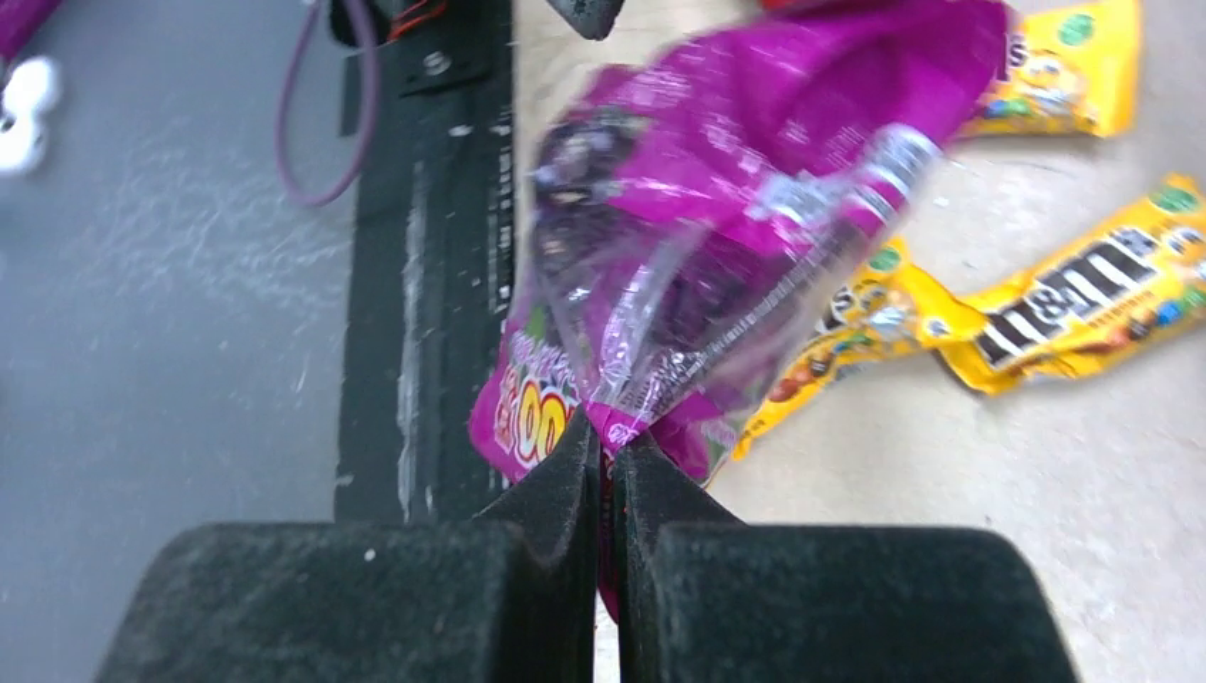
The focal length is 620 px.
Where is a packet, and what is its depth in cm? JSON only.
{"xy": [1111, 295], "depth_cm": 25.4}
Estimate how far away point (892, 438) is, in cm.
28.8
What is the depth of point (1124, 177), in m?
0.284
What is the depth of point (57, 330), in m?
0.471
